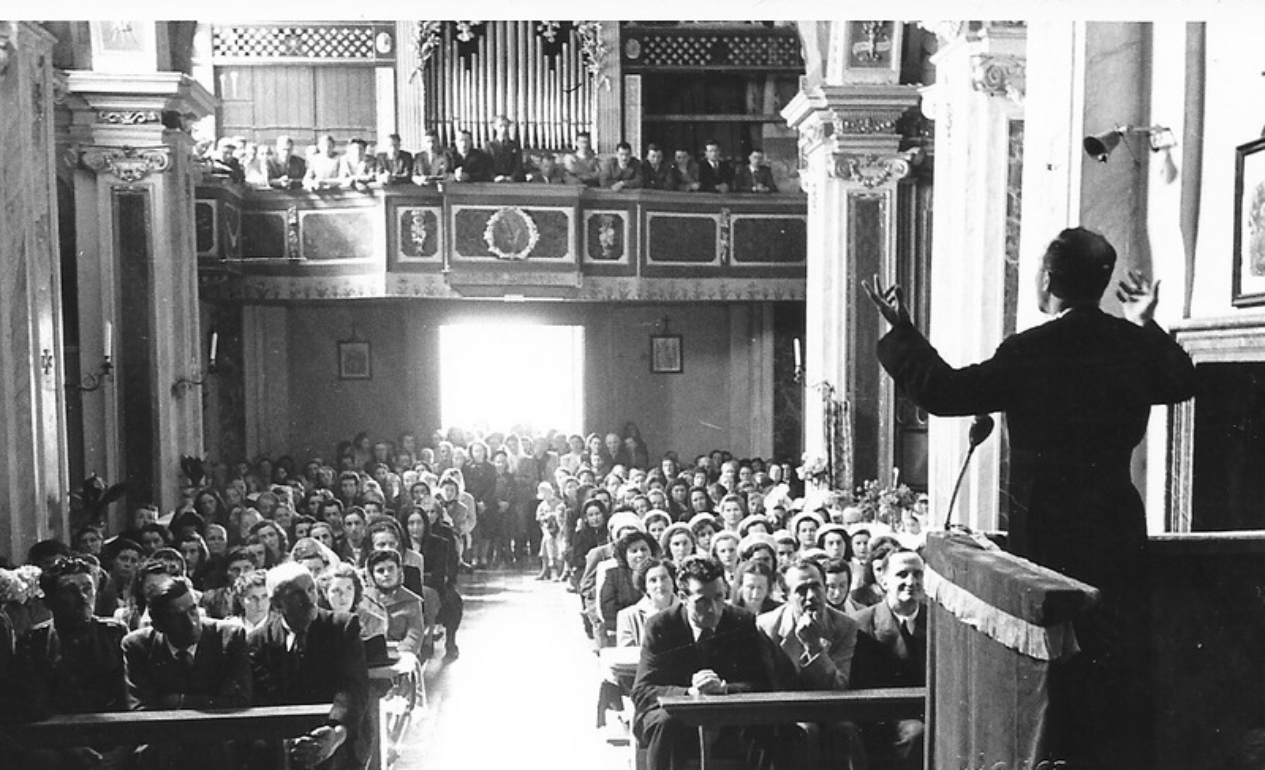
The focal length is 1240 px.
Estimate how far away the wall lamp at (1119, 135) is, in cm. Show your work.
Edges: (1083, 150), (1173, 132)
Physical size ~ 38.2 cm
Size in the image = sqrt((1173 - 1083)**2 + (150 - 132)**2) = 92 px
Depth = focal length * physical size / size in the image = 1240 * 38.2 / 92 = 514.9 cm
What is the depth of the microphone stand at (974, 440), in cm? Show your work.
Edges: (991, 416), (943, 528)
Physical size ~ 27.6 cm
Size in the image = sqrt((991 - 943)**2 + (528 - 416)**2) = 122 px
Depth = focal length * physical size / size in the image = 1240 * 27.6 / 122 = 280.5 cm
